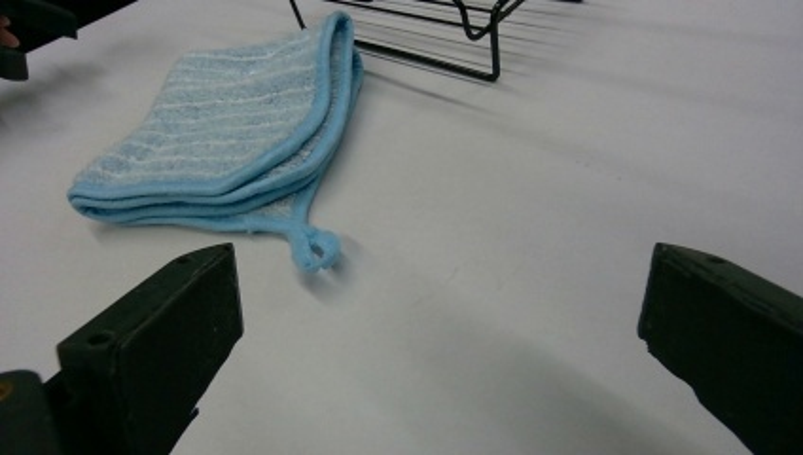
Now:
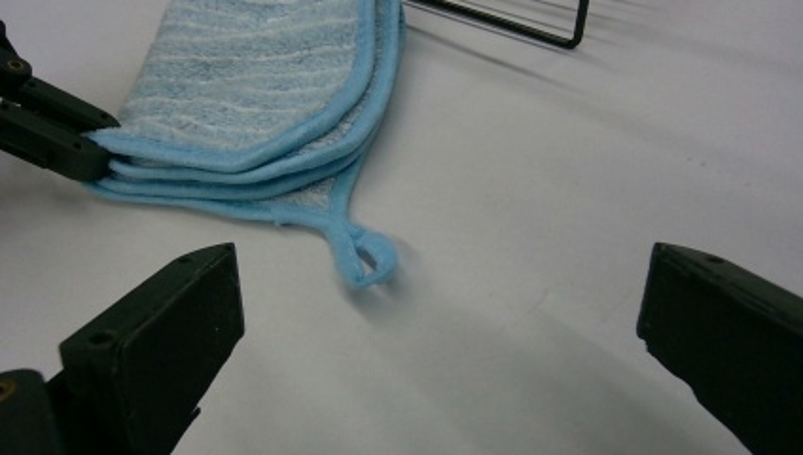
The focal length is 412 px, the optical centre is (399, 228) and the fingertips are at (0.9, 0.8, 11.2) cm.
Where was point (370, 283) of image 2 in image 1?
[317, 267]
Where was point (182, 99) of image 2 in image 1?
[175, 134]
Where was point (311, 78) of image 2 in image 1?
[278, 115]
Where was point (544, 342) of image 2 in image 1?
[451, 308]
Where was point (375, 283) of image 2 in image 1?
[322, 267]
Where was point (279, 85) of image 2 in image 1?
[252, 121]
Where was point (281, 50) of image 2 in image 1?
[255, 93]
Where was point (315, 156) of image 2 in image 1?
[280, 178]
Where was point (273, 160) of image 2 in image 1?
[247, 182]
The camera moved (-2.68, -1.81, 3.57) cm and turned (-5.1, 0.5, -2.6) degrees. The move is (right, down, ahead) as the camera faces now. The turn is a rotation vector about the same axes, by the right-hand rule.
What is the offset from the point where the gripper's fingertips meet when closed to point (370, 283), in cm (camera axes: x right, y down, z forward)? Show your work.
In image 1: (317, 267)
Lens distortion: small
Without the rotation = (317, 267) rotated by (5.1, -0.5, 2.6) degrees = (313, 226)
Parallax in x = 313 - 370 = -57 px
Pixels from centre = 313 - 399 = -86 px
Depth = (focal length * move right - pixels from centre * move ahead) / parallax = (412 * (-2.68) - (-86) * 3.57) / (-57) = (-1104.16 - (-307.02)) / (-57) = -797.14 / (-57) = 14.0 cm
Right of the camera = (x - centre x) * depth / focal length = (370 - 399) * 14.0 / 412 = -1.0 cm
Down from the camera = (y - centre y) * depth / focal length = (283 - 228) * 14.0 / 412 = 1.9 cm
Offset = (right, down, depth) - fingertips = (-1.0, 1.9, 14.0) - (0.9, 0.8, 11.2) = (-1.9, 1.1, 2.8) cm
Is that point where the fingertips would close? no
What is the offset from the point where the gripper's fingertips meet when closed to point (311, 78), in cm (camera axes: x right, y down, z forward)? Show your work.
In image 1: (278, 115)
Lens distortion: small
Without the rotation = (278, 115) rotated by (5.1, -0.5, 2.6) degrees = (277, 68)
Parallax in x = 277 - 311 = -34 px
Pixels from centre = 277 - 399 = -122 px
Depth = (focal length * move right - pixels from centre * move ahead) / parallax = (412 * (-2.68) - (-122) * 3.57) / (-34) = (-1104.16 - (-435.54)) / (-34) = -668.62 / (-34) = 19.7 cm
Right of the camera = (x - centre x) * depth / focal length = (311 - 399) * 19.7 / 412 = -4.2 cm
Down from the camera = (y - centre y) * depth / focal length = (78 - 228) * 19.7 / 412 = -7.2 cm
Offset = (right, down, depth) - fingertips = (-4.2, -7.2, 19.7) - (0.9, 0.8, 11.2) = (-5.1, -8.0, 8.5) cm
Is that point where the fingertips would close? no
